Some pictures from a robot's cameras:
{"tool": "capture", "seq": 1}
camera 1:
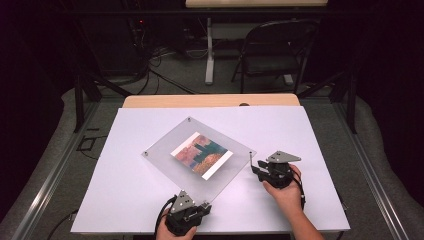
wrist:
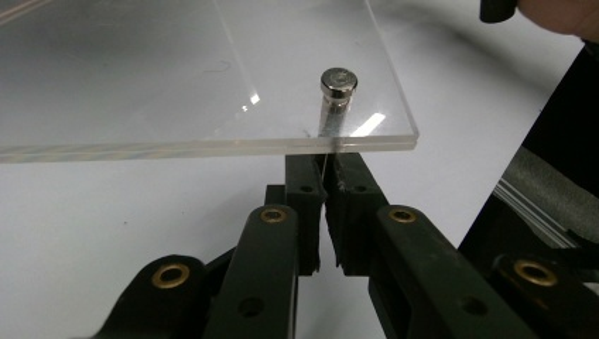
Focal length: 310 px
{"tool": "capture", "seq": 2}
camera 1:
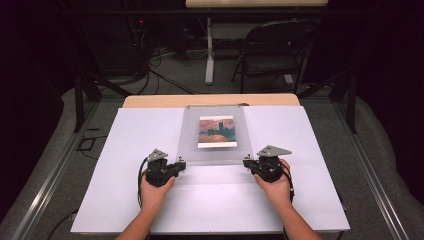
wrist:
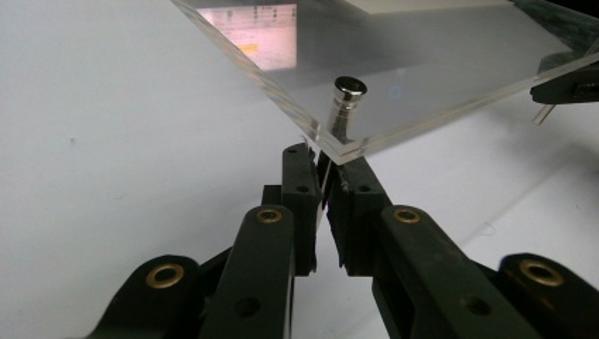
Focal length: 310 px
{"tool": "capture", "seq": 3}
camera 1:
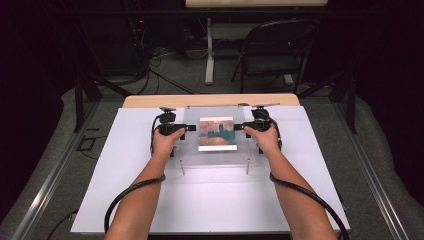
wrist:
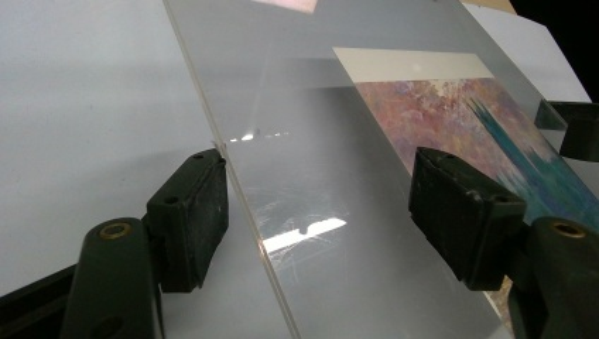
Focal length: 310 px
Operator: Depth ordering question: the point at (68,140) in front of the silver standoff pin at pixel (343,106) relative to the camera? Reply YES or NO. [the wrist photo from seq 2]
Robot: NO.
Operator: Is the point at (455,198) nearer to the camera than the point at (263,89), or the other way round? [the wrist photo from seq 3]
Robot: The point at (455,198).
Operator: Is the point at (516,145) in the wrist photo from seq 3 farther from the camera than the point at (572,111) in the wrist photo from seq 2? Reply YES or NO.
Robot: NO.
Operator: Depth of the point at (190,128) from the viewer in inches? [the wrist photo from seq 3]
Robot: Approx. 4.9 inches.
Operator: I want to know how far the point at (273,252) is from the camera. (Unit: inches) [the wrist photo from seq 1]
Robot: Approx. 2.4 inches.
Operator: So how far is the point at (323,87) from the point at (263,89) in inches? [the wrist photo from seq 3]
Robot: Approx. 1.4 inches.
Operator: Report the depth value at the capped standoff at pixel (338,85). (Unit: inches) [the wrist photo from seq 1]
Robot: Approx. 3.5 inches.
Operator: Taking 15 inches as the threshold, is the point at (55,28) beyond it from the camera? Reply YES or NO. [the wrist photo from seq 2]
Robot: NO.
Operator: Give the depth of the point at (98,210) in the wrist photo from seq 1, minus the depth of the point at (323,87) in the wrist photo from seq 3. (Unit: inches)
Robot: -2.3 inches.
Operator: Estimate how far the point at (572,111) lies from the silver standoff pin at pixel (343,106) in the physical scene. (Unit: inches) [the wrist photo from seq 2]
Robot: Approx. 13.4 inches.
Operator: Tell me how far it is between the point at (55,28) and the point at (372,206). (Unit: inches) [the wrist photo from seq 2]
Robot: Approx. 7.6 inches.
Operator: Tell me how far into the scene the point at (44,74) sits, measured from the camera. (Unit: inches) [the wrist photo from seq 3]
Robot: Approx. 4.2 inches.
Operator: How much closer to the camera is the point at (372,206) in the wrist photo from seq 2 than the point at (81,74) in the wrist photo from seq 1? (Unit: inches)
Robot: 2.4 inches.
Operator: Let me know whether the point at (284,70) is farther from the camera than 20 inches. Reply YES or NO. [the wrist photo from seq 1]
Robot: NO.
